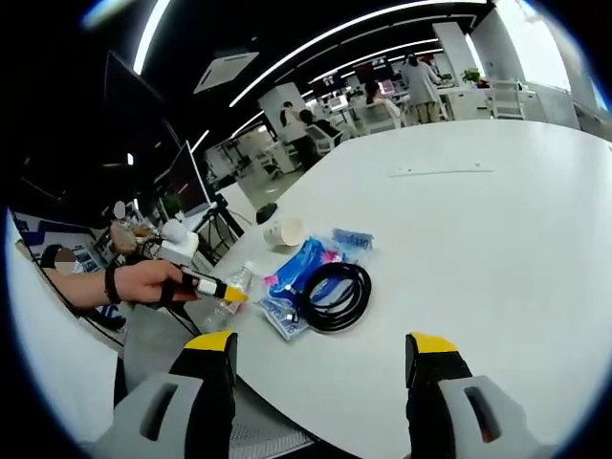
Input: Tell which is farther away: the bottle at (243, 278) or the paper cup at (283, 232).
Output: The paper cup is the more distant one.
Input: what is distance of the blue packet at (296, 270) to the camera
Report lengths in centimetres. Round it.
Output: About 34 cm from the camera.
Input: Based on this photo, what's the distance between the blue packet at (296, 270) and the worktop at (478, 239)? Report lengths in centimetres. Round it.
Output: Best guess: 31 cm.
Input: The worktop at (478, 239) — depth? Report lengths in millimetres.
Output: That's 240 mm.
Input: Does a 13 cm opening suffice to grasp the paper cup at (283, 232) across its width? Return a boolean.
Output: True
